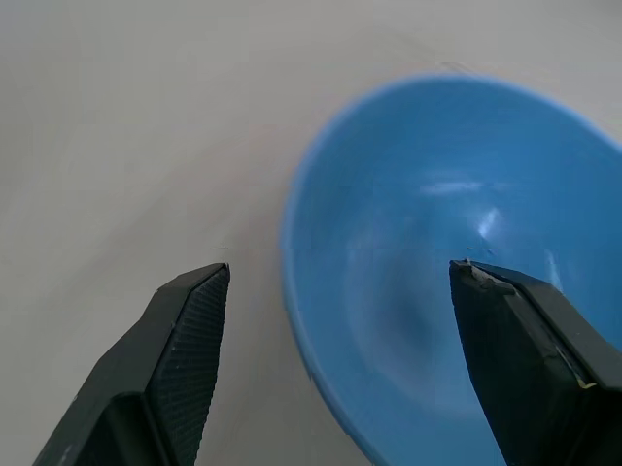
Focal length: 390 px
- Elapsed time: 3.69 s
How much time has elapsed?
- The elapsed time is 3.69 s.
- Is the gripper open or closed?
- It is open.
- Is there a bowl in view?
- Yes, there is a bowl in view.
- How much distance separates the camera from pixel <515, 305>?
- Around 71 millimetres.
- Distance of the blue bowl at <398, 252> from camera < 300 millimetres? (Y/N)
- Y
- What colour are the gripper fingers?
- The gripper fingers are black.
